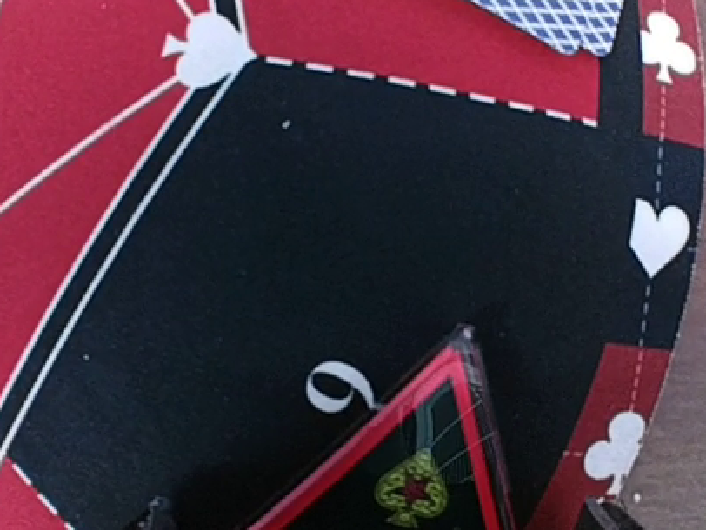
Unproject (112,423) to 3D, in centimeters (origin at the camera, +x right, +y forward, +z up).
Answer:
(-4.4, 9.9, -2.9)

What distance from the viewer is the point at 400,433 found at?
0.10 metres

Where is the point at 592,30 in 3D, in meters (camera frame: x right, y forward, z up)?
(0.048, 0.104, 0.046)

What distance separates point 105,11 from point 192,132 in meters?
0.03

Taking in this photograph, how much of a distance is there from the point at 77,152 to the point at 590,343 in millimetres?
102

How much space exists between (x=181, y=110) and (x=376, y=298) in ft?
0.16

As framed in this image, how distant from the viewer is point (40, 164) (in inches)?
3.99

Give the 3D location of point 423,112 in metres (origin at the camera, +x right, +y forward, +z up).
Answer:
(0.013, 0.104, 0.028)

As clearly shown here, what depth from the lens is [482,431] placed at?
0.320 ft

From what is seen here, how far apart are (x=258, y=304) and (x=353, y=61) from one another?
0.05m

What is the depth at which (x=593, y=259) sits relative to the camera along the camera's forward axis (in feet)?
0.34

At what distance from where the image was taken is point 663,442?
10.5cm

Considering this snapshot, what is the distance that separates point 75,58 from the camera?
10.3 centimetres

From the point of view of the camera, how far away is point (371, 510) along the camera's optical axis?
0.314 feet

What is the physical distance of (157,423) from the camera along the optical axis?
0.10 meters

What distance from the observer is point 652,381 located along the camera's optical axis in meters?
0.10

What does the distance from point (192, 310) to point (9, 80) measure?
0.200ft
